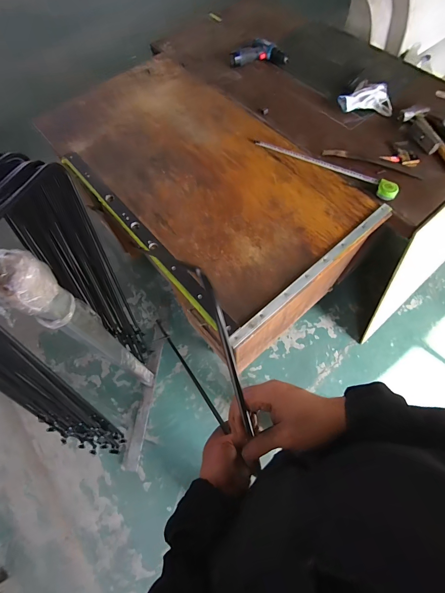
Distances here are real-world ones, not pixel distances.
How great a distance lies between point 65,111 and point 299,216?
98.2cm

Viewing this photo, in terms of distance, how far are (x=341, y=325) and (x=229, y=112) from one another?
1127mm

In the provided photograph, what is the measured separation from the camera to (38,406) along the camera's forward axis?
82.5cm

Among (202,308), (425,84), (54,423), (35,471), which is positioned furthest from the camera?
(35,471)

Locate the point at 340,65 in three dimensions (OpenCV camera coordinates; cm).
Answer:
(51.7, -101.7, 127.9)

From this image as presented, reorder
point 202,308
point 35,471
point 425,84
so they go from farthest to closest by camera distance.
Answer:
1. point 35,471
2. point 425,84
3. point 202,308

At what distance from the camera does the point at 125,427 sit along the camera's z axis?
1.388 m

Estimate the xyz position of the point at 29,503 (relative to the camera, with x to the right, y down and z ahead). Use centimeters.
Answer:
(-86.0, 92.3, 129.4)

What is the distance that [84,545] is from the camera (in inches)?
47.68

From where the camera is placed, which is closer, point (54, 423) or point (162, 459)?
point (54, 423)

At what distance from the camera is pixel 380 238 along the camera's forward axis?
1391 millimetres

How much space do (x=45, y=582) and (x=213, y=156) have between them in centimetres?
177.5

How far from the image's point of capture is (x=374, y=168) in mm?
954

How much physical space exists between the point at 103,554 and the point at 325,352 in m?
1.297

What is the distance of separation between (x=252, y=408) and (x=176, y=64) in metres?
1.407

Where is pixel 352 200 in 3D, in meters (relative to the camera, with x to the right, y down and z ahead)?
(0.403, -0.298, 0.900)

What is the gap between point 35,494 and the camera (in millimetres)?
1308

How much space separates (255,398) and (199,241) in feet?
1.944

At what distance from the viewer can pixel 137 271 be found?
173.5cm

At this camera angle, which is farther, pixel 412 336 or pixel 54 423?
pixel 412 336

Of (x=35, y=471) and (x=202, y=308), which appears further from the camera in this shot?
(x=35, y=471)

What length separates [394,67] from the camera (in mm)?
1190

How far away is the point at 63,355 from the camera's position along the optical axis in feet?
4.975
